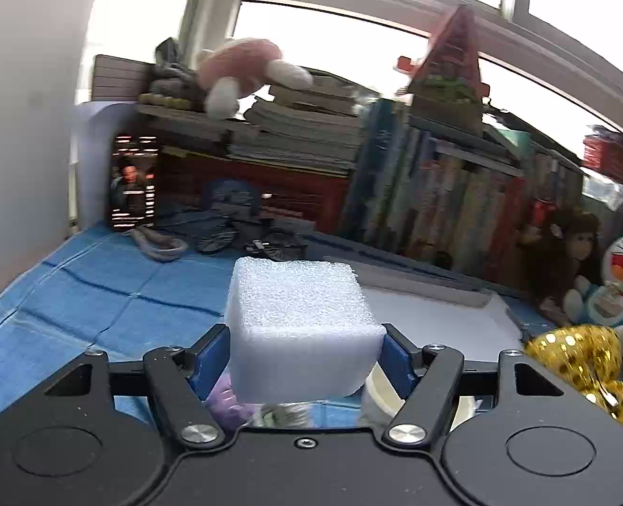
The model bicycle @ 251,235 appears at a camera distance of 0.566 metres.
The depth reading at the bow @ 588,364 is 0.173 metres.
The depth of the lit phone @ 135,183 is 0.523 metres.
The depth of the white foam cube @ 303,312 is 0.133 metres.
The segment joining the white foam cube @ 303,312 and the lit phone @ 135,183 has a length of 0.501 metres.
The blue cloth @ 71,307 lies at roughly 0.310 metres from the camera.
